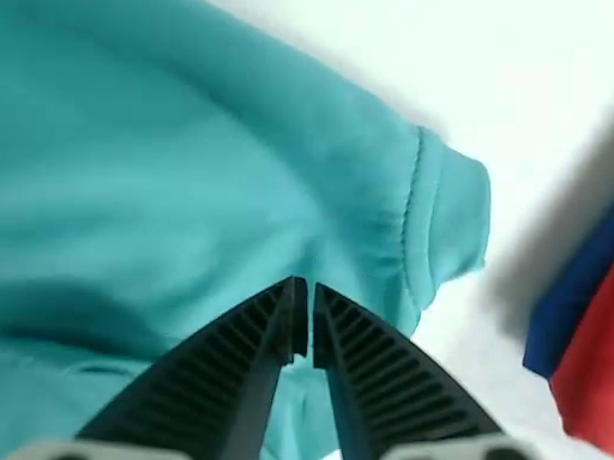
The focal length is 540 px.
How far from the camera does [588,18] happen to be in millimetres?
179

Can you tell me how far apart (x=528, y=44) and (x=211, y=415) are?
0.157 m

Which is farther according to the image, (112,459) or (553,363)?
(553,363)

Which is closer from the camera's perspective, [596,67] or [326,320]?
[326,320]

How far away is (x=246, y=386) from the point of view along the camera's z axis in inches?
3.77

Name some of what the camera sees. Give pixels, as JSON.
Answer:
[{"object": "teal shirt", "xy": [156, 161]}]

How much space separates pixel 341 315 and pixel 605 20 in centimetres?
14.3

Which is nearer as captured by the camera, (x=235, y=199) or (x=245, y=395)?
(x=245, y=395)

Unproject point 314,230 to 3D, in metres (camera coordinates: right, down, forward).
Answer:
(0.003, 0.000, 0.180)

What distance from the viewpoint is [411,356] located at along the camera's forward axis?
0.103 meters

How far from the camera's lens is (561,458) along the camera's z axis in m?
0.217

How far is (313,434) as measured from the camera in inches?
7.66

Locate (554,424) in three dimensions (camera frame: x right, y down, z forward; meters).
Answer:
(0.096, 0.075, 0.213)

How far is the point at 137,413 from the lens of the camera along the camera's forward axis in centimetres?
8.8

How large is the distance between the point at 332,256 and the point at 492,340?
0.072m

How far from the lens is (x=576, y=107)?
185 millimetres

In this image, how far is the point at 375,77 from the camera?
18.1 cm

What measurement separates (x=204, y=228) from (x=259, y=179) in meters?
0.024
